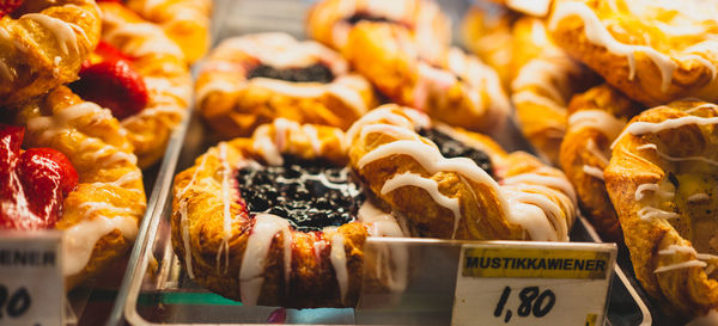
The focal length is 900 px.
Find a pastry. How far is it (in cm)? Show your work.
Pixel: (280, 221)
Endpoints: (175, 192), (405, 252)
Span in pixels = √((405 - 175)² + (252 - 192)²) = 238 px
Physical span ≈ 9.9 cm
Distance = focal length · physical span / span in pixels = 900 · 9.9 / 238 = 37.4 cm
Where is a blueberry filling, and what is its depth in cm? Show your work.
Pixel: (302, 192)
Endpoints: (238, 183), (363, 201)
Span in pixels = √((363 - 238)² + (201 - 183)²) = 126 px
Physical span ≈ 5.7 cm
Distance = focal length · physical span / span in pixels = 900 · 5.7 / 126 = 40.7 cm
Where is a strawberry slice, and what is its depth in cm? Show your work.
Pixel: (113, 87)
Endpoints: (80, 75), (148, 99)
Span in pixels = √((148 - 80)² + (99 - 75)²) = 72 px
Physical span ≈ 3.4 cm
Distance = focal length · physical span / span in pixels = 900 · 3.4 / 72 = 42.5 cm
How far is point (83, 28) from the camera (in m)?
0.378
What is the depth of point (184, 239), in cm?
37.1
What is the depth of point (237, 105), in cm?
49.9
